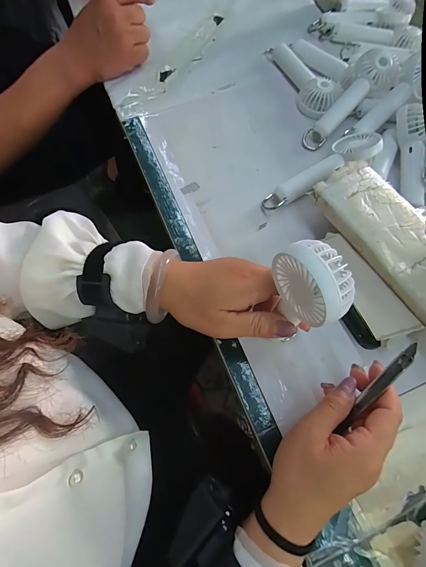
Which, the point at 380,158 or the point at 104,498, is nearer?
the point at 104,498

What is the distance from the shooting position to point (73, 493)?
0.631ft

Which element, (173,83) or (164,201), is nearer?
(164,201)

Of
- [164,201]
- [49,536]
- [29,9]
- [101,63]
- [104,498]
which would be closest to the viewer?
[49,536]

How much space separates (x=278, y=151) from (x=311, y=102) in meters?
0.09

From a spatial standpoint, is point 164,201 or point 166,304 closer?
point 166,304

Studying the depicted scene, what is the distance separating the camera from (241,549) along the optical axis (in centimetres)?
22.8

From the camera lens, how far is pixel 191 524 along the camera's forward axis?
25.3cm

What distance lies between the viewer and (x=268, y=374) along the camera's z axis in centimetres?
31.3

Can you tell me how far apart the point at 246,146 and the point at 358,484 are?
1.282 ft

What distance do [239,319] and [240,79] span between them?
0.41 m

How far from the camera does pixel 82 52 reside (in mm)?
419

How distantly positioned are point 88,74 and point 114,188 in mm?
898

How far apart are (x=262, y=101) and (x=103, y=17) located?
23.7 cm

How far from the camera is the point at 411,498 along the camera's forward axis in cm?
26.8

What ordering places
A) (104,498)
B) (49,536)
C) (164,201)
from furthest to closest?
(164,201), (104,498), (49,536)

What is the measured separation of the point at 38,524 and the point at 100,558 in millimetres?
45

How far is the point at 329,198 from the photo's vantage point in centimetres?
32.7

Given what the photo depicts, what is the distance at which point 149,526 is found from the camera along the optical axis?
29.6 centimetres

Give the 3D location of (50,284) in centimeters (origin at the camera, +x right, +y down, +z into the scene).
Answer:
(-14.6, 0.1, 27.7)

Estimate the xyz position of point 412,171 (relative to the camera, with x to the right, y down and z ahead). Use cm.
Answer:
(24.7, -13.9, 38.3)

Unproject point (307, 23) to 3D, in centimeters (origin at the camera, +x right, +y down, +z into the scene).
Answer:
(16.4, -45.3, 53.7)

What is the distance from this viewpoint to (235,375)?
1.007 ft
